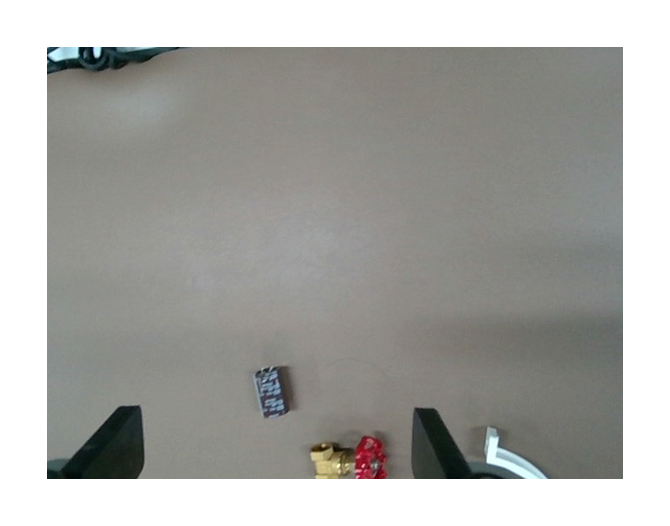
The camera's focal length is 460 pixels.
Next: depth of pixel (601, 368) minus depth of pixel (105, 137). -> -0.100 m
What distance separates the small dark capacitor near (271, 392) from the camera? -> 0.466 m
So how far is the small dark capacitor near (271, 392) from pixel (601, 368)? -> 0.310 m
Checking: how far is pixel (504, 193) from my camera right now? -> 0.441 m
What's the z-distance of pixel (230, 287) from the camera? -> 0.499 m
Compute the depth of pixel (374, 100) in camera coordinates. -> 0.464 m
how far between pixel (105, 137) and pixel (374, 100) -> 0.320 m
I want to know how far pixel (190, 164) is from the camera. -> 0.506 m
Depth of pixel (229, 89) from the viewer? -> 0.495 m
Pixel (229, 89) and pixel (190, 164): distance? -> 0.094 m
